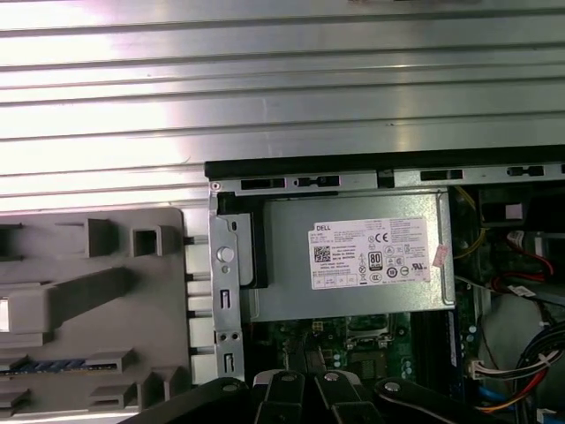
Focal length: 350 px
What's the 3D distance the point at x=510, y=105 to the point at x=278, y=342? Use a full sentence.
=> Measured point to point, the point at x=510, y=105 and the point at x=278, y=342 are 368 mm apart.
How far is the point at x=317, y=76 from the point at x=538, y=49? Use a full sentence.
=> The actual distance between the point at x=317, y=76 and the point at x=538, y=49 is close to 255 mm.
how far the point at x=533, y=122 from the point at x=143, y=234
Use a full sentence.
=> From the point at x=533, y=122 to the point at x=143, y=234 it is 443 mm.
